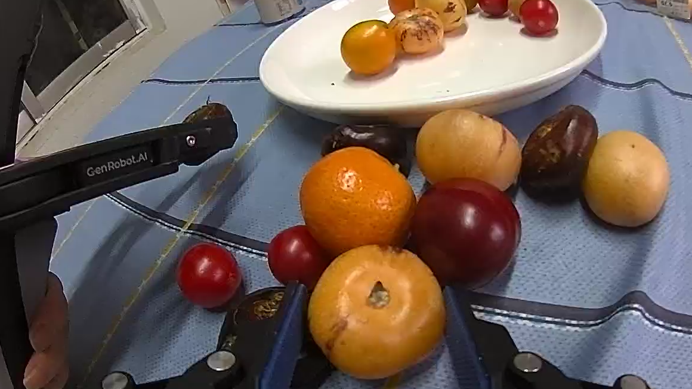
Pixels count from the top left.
### In a coordinate system for this image where y increases upward, would the pale orange fruit near (375,310) get a higher y value than the dark red plum?
no

### Going from the top of the image toward the bottom, which do you get to later: the pale orange fruit near (375,310) or the dark red plum?
the pale orange fruit

